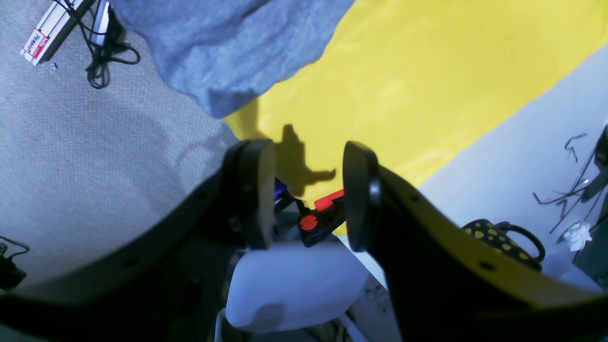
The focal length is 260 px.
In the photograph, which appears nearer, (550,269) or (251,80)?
(251,80)

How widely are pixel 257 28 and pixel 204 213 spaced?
168mm

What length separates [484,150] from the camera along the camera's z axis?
37.3 centimetres

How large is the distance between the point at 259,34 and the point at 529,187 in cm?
54.0

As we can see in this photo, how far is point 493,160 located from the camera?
1.292ft

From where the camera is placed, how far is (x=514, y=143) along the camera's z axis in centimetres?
38.3

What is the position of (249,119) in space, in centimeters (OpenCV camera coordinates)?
(-5.5, -4.9, 25.0)

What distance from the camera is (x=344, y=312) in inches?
31.43

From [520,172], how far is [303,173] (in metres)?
0.388

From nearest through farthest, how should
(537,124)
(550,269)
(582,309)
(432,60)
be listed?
(582,309) < (432,60) < (537,124) < (550,269)

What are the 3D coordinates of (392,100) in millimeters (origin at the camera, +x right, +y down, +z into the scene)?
(93, -76, 281)

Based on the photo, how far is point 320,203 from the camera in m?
0.295

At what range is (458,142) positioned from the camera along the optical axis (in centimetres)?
34.1

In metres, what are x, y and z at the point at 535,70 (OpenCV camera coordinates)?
(0.276, -0.122, 0.310)

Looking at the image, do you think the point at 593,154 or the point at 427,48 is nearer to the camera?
the point at 427,48

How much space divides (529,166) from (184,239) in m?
0.546

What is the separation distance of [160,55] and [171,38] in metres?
0.016

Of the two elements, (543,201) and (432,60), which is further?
(543,201)

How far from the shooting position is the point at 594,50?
31.8 cm

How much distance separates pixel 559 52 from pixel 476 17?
146 millimetres

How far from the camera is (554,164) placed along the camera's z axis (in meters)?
0.450

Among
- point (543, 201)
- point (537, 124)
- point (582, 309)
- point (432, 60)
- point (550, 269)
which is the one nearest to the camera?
point (582, 309)

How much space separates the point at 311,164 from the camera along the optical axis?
0.293 metres
